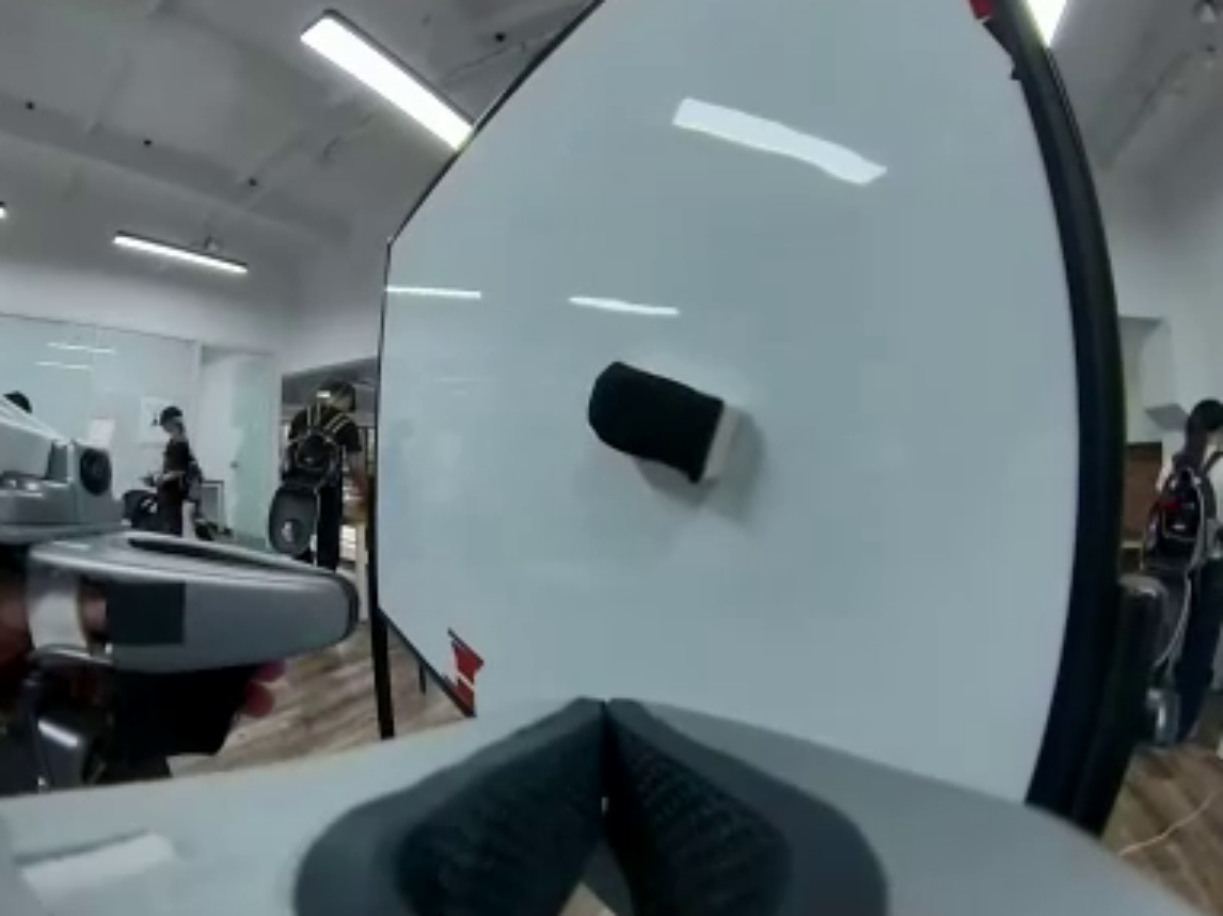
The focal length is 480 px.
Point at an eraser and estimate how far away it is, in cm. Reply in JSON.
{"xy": [654, 414], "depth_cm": 31.4}
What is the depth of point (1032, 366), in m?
0.176
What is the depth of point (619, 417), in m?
0.341
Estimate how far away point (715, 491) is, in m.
0.319
